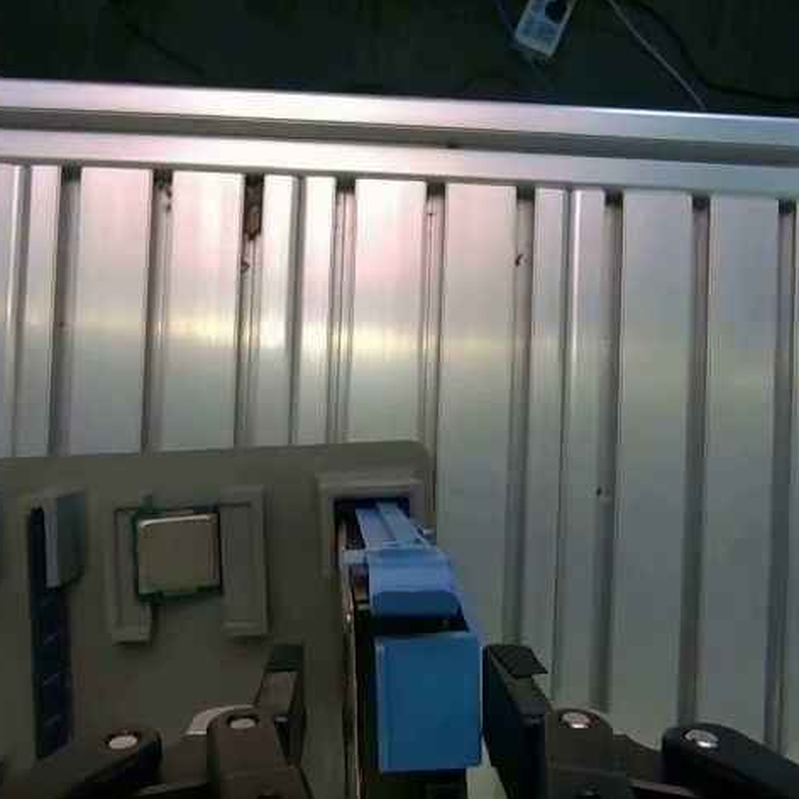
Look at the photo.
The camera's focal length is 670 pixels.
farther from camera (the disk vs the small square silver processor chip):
small square silver processor chip
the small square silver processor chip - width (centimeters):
3.2
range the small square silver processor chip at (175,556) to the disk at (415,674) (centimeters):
16.4
